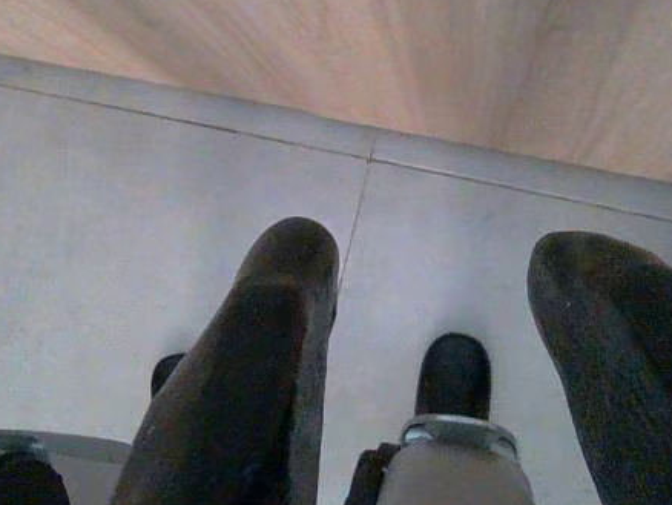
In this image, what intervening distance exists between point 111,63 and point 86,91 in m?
0.11

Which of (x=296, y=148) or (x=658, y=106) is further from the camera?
(x=296, y=148)

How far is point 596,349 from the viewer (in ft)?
0.25

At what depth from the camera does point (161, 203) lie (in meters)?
0.69

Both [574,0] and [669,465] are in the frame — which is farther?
[574,0]

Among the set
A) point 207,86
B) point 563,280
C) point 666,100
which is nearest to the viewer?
point 563,280

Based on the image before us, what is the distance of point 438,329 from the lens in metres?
0.62

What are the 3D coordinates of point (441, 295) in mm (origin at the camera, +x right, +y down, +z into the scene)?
(106, 42, 620)

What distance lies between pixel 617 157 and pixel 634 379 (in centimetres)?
48.7

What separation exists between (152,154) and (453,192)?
335 millimetres

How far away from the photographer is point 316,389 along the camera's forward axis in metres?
0.08

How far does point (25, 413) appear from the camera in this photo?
701 millimetres

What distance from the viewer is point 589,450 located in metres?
0.09

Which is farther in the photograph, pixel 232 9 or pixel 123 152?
pixel 123 152

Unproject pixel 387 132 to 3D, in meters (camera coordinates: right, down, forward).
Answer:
(0.054, -0.126, 0.639)

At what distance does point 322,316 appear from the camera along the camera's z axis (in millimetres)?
82

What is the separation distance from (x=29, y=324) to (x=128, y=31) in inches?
15.33

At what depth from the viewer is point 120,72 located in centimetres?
66.1

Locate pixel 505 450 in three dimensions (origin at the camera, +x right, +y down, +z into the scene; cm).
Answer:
(8.5, 9.8, 31.2)

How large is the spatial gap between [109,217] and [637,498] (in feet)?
2.28

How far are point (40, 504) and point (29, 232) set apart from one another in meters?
0.44

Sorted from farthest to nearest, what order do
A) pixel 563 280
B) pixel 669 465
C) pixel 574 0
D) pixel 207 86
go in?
pixel 207 86 → pixel 574 0 → pixel 563 280 → pixel 669 465

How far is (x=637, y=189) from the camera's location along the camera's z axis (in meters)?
0.58
